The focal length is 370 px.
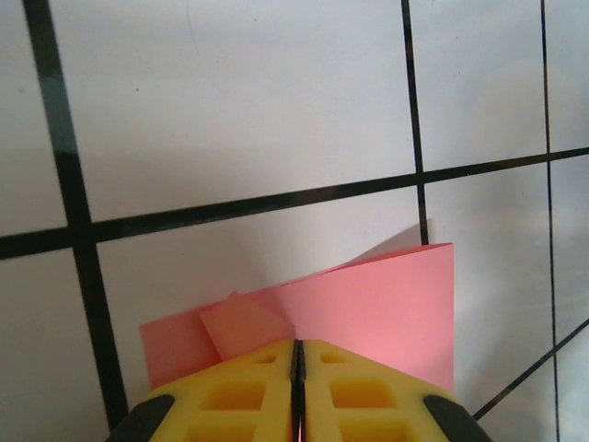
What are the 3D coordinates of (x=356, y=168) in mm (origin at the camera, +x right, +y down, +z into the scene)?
(18, -16, 105)

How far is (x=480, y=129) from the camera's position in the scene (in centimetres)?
14.1

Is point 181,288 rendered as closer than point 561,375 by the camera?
Yes

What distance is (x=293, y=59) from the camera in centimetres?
9.2

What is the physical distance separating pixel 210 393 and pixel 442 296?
8.6cm

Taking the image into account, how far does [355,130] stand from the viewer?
0.343ft

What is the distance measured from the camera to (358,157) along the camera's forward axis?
0.106 m

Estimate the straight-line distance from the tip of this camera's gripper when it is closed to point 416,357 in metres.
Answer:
0.046

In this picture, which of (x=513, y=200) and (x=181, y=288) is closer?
(x=181, y=288)

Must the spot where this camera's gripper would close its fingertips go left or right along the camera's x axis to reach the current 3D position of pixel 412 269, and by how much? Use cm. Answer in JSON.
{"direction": "right", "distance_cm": 3.6}

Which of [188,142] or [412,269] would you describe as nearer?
[188,142]

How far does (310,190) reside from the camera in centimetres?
9.6

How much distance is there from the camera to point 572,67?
7.39 inches

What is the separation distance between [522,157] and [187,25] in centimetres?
15.1

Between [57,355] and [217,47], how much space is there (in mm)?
70

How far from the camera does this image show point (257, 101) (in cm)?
8.7

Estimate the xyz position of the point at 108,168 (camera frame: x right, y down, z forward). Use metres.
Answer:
(-0.035, -0.010, 0.069)

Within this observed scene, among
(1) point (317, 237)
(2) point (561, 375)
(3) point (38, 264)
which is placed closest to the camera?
(3) point (38, 264)

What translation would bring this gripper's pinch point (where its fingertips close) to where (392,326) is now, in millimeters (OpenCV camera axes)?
(29, -3, 17)

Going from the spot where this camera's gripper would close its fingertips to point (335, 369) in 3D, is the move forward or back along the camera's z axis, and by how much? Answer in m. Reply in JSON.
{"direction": "back", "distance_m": 0.021}

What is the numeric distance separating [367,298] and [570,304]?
6.35 inches

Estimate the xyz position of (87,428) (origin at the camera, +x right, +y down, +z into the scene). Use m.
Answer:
(-0.039, 0.039, 0.069)

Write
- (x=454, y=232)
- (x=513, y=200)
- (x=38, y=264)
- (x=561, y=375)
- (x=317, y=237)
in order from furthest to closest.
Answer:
1. (x=561, y=375)
2. (x=513, y=200)
3. (x=454, y=232)
4. (x=317, y=237)
5. (x=38, y=264)

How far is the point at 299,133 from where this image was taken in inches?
3.70

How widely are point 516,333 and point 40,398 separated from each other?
7.04 inches

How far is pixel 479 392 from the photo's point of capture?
148 mm
